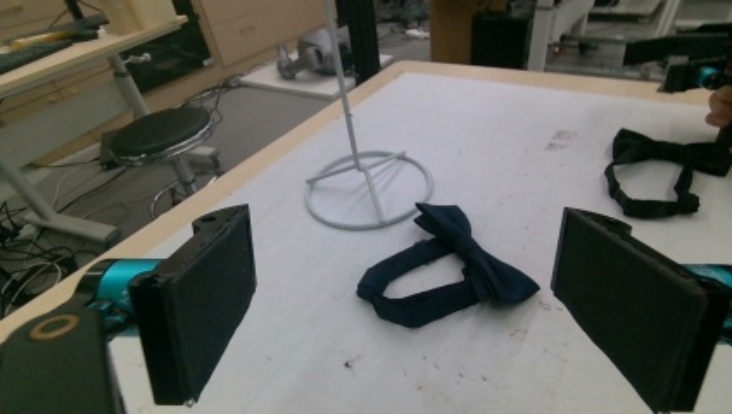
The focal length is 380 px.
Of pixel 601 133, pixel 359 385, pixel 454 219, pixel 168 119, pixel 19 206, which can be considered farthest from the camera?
pixel 19 206

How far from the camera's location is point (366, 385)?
0.241m

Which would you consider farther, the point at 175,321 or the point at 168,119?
the point at 168,119

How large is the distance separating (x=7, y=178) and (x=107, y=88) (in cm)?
53.7

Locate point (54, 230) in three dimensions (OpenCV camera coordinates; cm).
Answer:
(-126.3, 9.5, 150.4)

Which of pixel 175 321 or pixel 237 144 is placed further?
pixel 237 144

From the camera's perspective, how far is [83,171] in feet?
6.474

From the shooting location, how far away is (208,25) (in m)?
2.512

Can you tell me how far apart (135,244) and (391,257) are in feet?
0.983

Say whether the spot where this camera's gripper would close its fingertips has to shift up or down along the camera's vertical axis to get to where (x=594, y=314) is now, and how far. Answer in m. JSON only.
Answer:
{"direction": "down", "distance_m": 0.017}

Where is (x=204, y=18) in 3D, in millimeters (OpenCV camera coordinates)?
(-1079, -1261, 2483)

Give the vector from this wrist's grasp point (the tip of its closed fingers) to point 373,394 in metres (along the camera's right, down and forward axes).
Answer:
(-0.005, 0.111, 0.122)

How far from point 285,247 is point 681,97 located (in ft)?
1.723

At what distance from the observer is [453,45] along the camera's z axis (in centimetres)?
218.1

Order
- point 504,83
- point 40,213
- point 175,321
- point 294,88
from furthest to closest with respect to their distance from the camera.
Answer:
point 294,88, point 40,213, point 504,83, point 175,321

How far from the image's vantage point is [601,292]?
3.18 inches

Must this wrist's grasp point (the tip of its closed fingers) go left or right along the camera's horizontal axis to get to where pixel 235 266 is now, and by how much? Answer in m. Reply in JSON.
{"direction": "left", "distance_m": 0.040}

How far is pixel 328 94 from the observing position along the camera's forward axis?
2274 millimetres

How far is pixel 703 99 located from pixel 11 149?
197.5cm

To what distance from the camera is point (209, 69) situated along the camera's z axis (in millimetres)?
2640

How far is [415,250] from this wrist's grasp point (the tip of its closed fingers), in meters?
0.203

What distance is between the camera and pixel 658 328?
0.065 meters

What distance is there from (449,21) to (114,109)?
1778 mm

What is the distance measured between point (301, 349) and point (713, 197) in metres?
0.378

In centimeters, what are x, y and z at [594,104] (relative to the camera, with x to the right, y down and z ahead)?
(29.9, -13.4, 48.7)

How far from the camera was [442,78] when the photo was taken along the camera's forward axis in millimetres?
619

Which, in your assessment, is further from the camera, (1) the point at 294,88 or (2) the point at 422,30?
(2) the point at 422,30
